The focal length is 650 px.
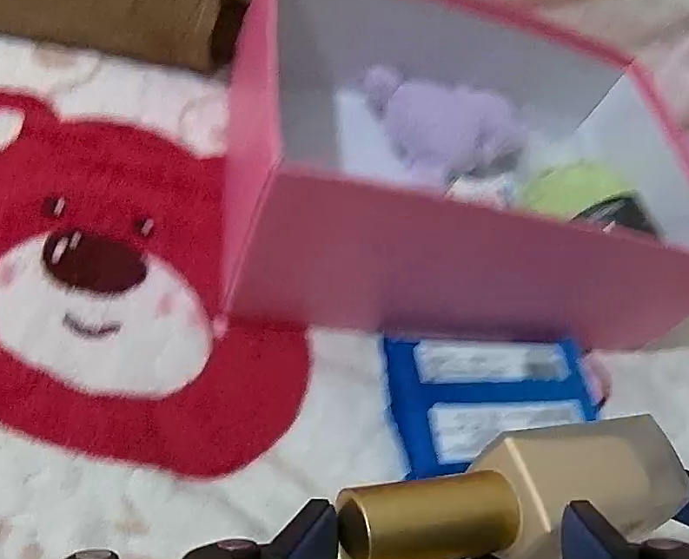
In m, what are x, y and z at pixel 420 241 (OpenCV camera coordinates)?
(0.032, -0.016, 0.275)

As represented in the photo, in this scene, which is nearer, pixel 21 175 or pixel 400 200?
pixel 400 200

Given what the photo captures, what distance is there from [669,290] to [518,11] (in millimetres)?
212

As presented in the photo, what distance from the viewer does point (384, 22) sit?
0.403 meters

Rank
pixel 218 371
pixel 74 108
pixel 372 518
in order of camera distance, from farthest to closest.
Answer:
pixel 74 108 → pixel 218 371 → pixel 372 518

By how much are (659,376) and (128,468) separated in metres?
0.337

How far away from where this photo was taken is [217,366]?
11.65 inches

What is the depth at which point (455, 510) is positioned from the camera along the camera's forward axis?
0.151 m

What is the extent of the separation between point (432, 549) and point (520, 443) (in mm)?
37

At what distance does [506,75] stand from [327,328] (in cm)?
24.5

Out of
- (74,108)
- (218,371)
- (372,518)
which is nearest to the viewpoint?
(372,518)

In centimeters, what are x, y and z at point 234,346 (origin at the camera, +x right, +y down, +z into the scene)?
(-5.3, 3.1, 30.6)

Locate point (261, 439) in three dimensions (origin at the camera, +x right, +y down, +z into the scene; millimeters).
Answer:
(-38, 70, 280)

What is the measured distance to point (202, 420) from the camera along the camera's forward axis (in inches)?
10.85

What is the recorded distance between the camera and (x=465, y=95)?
45.0cm

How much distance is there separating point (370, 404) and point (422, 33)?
250 mm

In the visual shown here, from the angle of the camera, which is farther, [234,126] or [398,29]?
[398,29]

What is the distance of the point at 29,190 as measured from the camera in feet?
1.030

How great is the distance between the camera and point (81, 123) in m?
0.354

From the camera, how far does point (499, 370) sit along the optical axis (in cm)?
33.3

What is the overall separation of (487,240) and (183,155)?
0.189m

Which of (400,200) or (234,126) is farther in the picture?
(234,126)

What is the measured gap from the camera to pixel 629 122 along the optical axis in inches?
17.38
